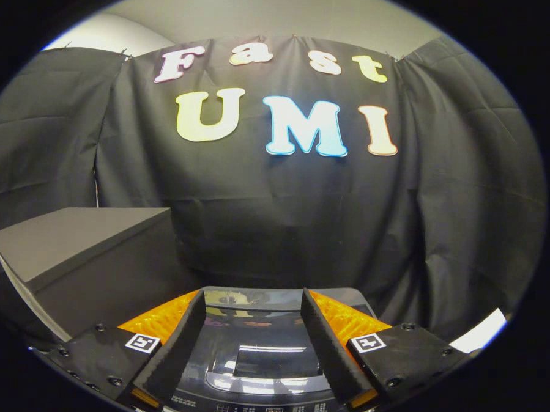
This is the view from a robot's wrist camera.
**I need the actual distance from pixel (x=189, y=103) to pixel (x=396, y=313), not the on-screen one. Answer in centimeters. Leave out the unit.**
164.3

**I'd like the distance from the camera to pixel (x=396, y=313). Answer in centimeters. Leave out the unit.**
79.6

**Depth of pixel (x=355, y=286) from the viewer (centimeters)? Leave out the unit.**
88.6

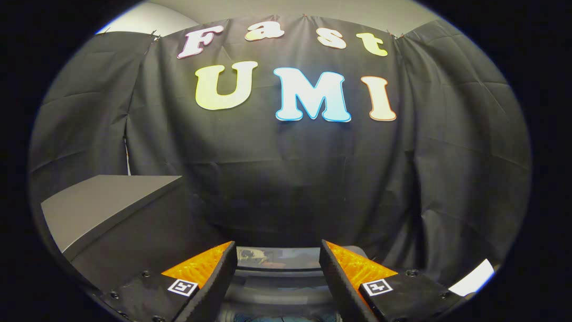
**I need the actual distance from pixel (x=420, y=227) to the black cloth wall @ (x=278, y=180), not the on-screen one. Answer in centimeters. Leave out the unit.**
82.6

**I'd like the distance from the camera to pixel (x=330, y=82). Answer in centimeters. Leave out the unit.**
73.5

**Depth of the black cloth wall @ (x=278, y=180) from the viewer (centimeters)? Leave out the unit.**
76.3

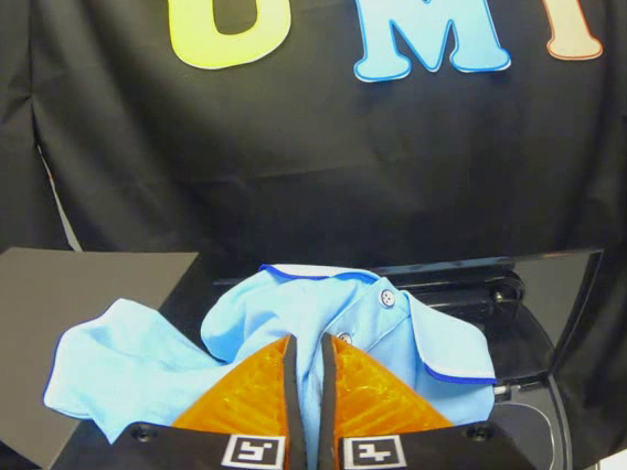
**I need the actual distance from pixel (x=337, y=226) to pixel (x=206, y=420), not the on-screen one. Answer in centimeters. Leave out the unit.**
76.9

**I'd like the distance from the camera to pixel (x=215, y=401). Answer in centimeters. Leave out the unit.**
9.5

**Depth of pixel (x=269, y=29) from the viewer (centimeters)? Leave out the unit.**
66.4

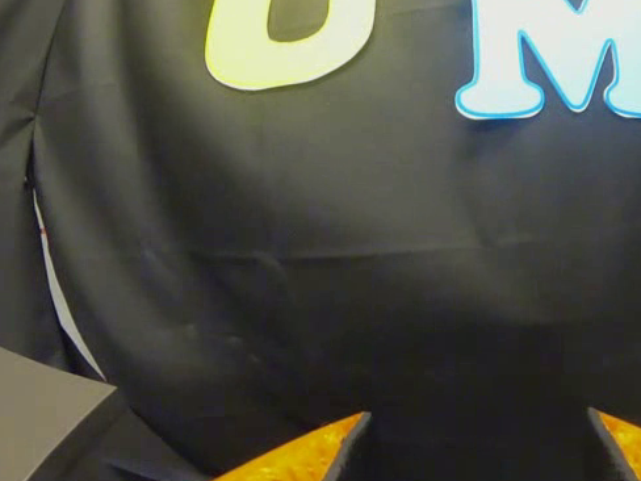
**I need the actual distance from pixel (x=470, y=347) to pixel (x=250, y=452), not the on-screen one. Answer in centimeters. Leave out the unit.**
58.5

**I'd like the distance from the camera to pixel (x=263, y=439). Answer in centimeters. Leave out the unit.**
82.1

**Depth of pixel (x=587, y=289) from the viewer (centimeters)? Leave out the unit.**
51.9

